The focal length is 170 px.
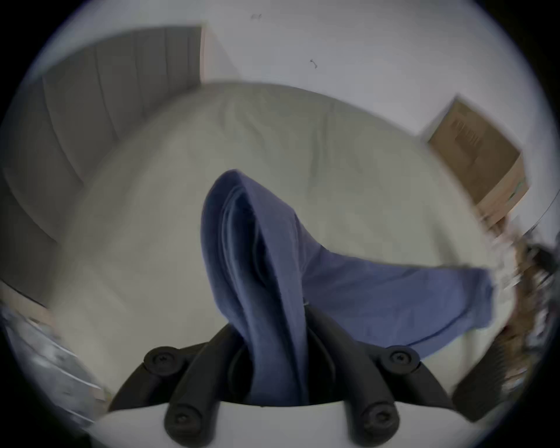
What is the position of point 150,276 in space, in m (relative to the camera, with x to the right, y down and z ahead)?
(-0.174, 0.070, 0.172)

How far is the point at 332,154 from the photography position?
1.146 ft

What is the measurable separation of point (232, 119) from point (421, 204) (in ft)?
1.80

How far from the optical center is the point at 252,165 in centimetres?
29.4

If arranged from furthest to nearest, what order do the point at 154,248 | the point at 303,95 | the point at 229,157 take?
the point at 303,95 > the point at 229,157 > the point at 154,248

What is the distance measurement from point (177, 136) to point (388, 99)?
1.06m

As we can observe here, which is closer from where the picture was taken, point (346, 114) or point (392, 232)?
point (392, 232)

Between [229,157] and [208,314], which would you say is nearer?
[208,314]

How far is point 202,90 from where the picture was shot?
621 mm

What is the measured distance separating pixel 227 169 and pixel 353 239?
0.25 meters

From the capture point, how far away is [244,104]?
487 millimetres

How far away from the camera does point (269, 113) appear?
17.58 inches

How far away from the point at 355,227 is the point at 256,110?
0.47m

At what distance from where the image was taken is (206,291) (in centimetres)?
17.4

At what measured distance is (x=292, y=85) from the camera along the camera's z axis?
685mm

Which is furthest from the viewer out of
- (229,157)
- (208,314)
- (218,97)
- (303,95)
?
(303,95)

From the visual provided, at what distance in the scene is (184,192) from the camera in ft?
0.81

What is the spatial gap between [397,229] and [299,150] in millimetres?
257

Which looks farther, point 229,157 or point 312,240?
point 229,157

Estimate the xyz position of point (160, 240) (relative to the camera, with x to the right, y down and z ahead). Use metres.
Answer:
(-0.173, 0.023, 0.199)

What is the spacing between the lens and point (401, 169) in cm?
37.3

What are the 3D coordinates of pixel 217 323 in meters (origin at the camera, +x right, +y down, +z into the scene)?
(-0.070, 0.110, 0.157)

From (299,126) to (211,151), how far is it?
25.2 cm
